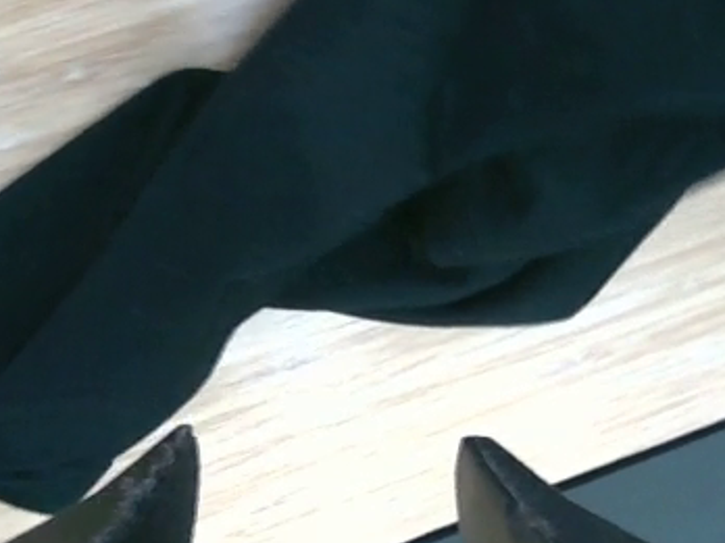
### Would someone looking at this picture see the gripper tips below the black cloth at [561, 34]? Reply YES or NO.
YES

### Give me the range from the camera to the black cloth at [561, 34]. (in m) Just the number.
0.254

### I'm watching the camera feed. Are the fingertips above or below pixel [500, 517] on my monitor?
above

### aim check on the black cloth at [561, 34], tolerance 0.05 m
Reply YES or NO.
NO

